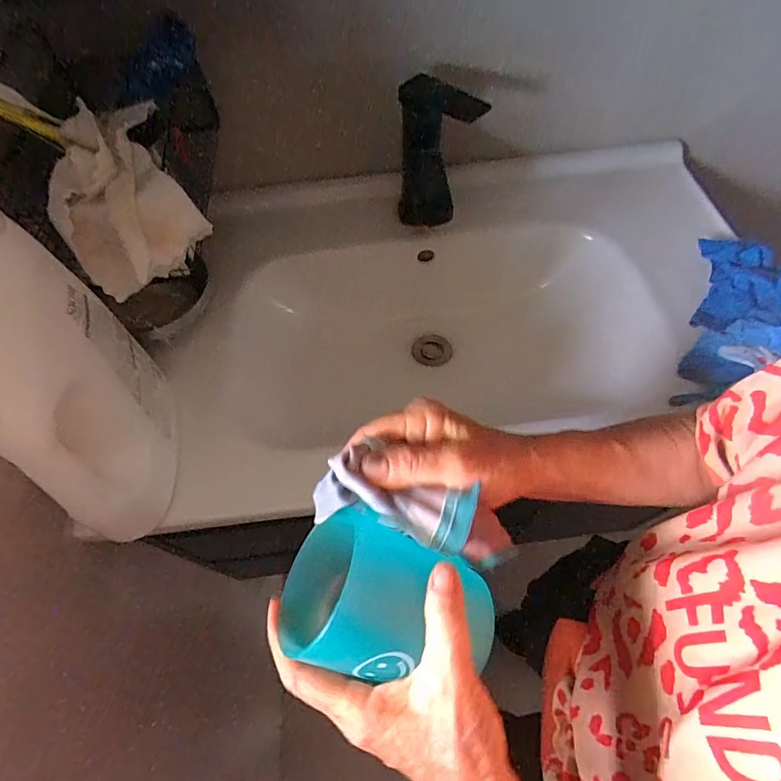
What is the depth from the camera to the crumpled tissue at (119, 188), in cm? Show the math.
Edge pixels: (77, 98), (162, 277)
Real span across the line of sight ~ 16.6 cm
Apparent span = sqrt((162 - 77)**2 + (277 - 98)**2) = 198 px
Focal length ~ 450 px
Depth = focal length * real span / apparent span = 450 * 16.6 / 198 = 37.7 cm
